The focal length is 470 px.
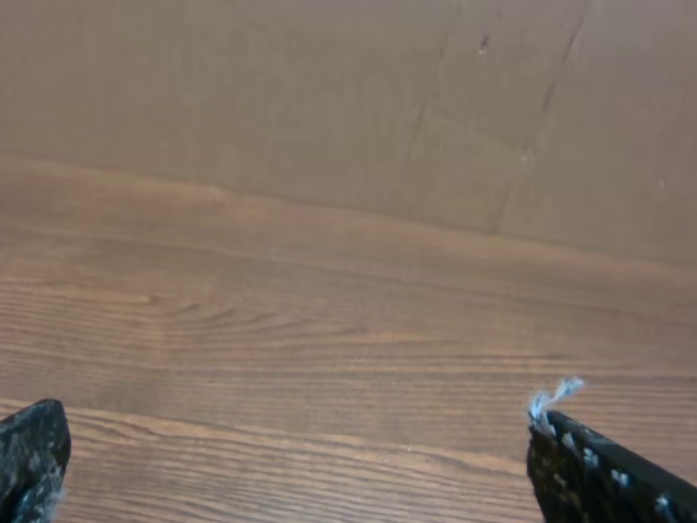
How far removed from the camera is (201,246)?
46.6cm

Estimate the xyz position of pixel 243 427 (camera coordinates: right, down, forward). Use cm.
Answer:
(-6.7, 10.5, 29.3)

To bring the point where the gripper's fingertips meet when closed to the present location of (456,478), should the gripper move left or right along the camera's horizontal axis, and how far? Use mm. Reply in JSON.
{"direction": "right", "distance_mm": 77}

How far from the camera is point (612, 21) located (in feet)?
1.809

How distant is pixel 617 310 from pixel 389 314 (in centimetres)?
28.0

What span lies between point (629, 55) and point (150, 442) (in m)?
0.636

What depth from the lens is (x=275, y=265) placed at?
0.467m

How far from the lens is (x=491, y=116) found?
0.593 m

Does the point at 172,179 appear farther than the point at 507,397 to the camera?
Yes

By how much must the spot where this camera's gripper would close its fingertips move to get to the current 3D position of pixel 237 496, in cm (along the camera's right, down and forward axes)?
(-5.2, 9.5, 15.9)

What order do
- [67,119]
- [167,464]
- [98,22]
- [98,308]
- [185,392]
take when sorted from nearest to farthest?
1. [167,464]
2. [185,392]
3. [98,308]
4. [98,22]
5. [67,119]

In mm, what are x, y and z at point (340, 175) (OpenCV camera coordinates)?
(-12, -111, 611)

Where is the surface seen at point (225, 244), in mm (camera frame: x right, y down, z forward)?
(-127, -17, 480)

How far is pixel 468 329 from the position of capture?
17.59 inches

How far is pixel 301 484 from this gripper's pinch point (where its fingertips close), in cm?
19.9

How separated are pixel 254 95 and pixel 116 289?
293 mm

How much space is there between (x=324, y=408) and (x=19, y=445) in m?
0.264

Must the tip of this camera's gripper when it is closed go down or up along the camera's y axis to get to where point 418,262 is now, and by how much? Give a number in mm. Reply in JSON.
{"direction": "up", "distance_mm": 33}

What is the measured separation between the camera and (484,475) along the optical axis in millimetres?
307

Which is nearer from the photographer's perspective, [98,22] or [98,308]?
[98,308]

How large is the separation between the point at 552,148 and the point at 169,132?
0.481 meters

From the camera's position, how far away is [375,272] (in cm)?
50.0

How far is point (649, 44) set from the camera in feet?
1.861

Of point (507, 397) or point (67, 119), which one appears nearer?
point (507, 397)

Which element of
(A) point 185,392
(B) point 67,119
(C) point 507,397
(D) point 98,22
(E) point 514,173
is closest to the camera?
(A) point 185,392

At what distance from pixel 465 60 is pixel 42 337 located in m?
0.513

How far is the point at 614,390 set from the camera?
1.368 ft
